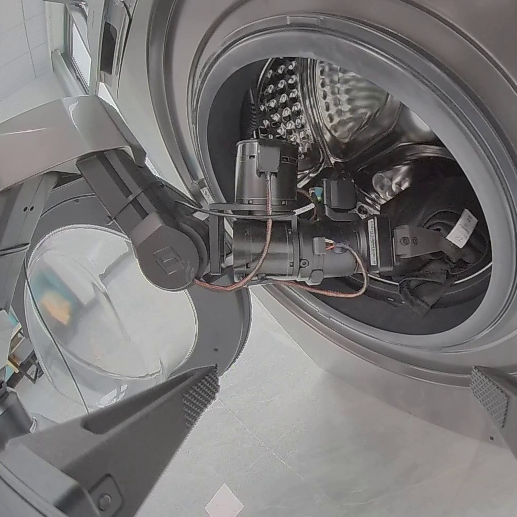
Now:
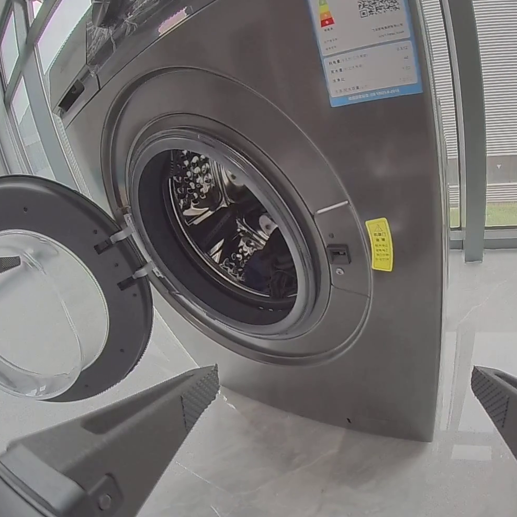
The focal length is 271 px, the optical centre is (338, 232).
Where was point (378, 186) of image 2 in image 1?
out of view
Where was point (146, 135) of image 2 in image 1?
[202, 62]
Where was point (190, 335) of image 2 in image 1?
[296, 326]
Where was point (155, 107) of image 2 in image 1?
[206, 7]
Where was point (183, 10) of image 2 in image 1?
out of view
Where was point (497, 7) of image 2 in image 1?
out of view
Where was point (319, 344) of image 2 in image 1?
[490, 366]
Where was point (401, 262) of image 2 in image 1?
out of view
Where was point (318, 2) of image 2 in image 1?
out of view
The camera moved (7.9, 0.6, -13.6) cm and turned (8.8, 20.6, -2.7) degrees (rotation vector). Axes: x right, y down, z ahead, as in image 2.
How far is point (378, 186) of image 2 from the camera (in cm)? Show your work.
Same point in image 1: out of view, so can't triangulate
Depth ≈ 21.1 cm
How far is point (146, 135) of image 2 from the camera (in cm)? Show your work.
Same point in image 1: (202, 62)
Lens distortion: too large to triangulate
Depth ≈ 28.3 cm
